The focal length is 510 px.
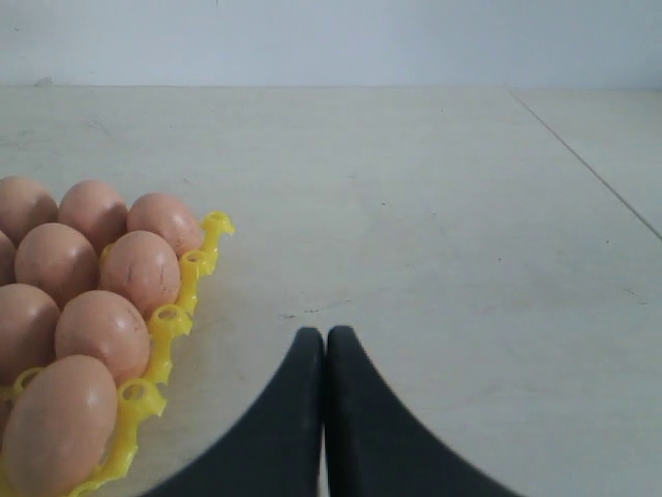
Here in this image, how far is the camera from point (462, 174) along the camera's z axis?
52.3 cm

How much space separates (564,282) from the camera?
15.85 inches

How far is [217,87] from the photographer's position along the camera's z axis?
0.655m

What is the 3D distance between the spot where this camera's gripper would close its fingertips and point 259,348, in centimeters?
22.7

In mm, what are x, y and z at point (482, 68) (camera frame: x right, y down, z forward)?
(203, -212, 683)

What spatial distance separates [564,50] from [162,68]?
0.518 metres

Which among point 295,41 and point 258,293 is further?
point 295,41

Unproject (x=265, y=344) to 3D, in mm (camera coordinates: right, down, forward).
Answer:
(-43, 77, 340)

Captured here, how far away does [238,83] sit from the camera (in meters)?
0.652

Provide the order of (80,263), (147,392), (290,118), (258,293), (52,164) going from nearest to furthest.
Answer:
(147,392) → (80,263) → (258,293) → (52,164) → (290,118)

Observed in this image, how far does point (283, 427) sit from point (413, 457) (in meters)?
0.020

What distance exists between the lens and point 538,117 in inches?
25.32

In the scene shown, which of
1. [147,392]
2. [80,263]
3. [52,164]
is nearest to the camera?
[147,392]

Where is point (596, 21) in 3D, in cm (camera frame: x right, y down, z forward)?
(34.1, -26.5, 65.9)

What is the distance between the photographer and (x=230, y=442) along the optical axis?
72mm

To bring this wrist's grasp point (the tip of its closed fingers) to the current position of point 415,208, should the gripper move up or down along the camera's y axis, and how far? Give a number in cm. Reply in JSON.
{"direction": "up", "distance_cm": 5.0}

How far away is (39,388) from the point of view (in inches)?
8.67

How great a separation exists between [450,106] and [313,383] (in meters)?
0.614

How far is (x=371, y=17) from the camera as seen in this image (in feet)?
2.033

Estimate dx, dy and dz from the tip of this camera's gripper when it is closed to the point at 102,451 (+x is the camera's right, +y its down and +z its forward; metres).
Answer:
(-0.099, 0.066, 0.105)

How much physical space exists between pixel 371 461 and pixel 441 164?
49.3 cm

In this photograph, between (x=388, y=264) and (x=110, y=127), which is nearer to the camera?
(x=388, y=264)

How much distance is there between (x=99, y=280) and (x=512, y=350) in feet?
0.873

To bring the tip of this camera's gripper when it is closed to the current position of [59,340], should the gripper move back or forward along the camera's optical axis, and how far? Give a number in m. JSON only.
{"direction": "forward", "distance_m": 0.133}

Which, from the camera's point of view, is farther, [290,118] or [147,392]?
[290,118]

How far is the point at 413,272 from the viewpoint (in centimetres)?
40.2

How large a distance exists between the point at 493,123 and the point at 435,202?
20.0cm
